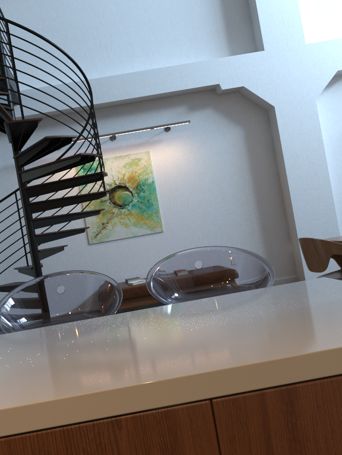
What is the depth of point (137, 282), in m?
6.970
